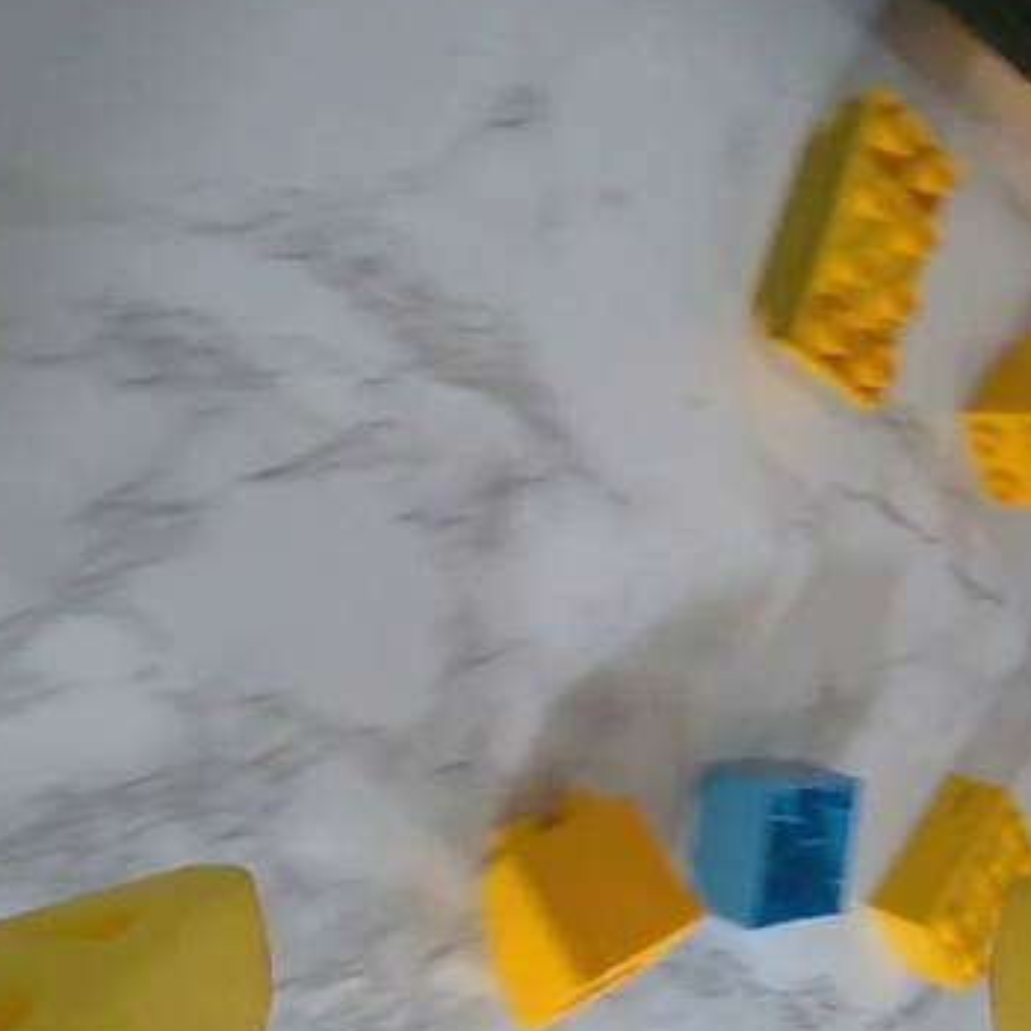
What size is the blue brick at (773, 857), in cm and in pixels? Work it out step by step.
Actual size ~ 3.6 cm
Endpoints: (770, 926), (778, 761)
Size in pixels = sqrt((778 - 770)**2 + (926 - 761)**2) = 165 px
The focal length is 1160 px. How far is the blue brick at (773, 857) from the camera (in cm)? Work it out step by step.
Depth = focal length * actual size / size in pixels = 1160 * 3.6 / 165 = 25.3 cm
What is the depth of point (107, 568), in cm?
17.6
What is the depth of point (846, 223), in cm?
24.8
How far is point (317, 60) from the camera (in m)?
0.188
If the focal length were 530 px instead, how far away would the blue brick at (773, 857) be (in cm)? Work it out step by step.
Depth = focal length * actual size / size in pixels = 530 * 3.6 / 165 = 11.6 cm
